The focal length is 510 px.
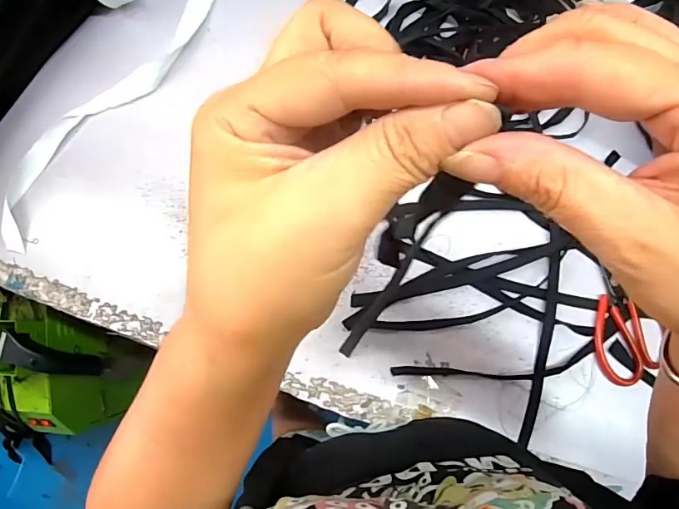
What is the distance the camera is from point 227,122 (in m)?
0.145

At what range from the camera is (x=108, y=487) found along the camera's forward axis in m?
0.242

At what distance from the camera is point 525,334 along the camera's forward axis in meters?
0.508

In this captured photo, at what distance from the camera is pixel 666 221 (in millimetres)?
115

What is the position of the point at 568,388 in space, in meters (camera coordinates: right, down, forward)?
(0.245, 0.135, 0.490)

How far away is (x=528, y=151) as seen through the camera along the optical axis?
128mm

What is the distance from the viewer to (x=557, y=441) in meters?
0.478

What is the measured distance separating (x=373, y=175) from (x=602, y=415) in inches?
18.94

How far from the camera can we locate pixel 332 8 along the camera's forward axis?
15.5cm

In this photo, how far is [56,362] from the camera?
2.337 ft

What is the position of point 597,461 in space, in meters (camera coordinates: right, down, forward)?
(0.286, 0.216, 0.474)

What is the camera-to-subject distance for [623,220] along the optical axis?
121mm

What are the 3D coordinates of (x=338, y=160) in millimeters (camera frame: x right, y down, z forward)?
(0, -26, 141)
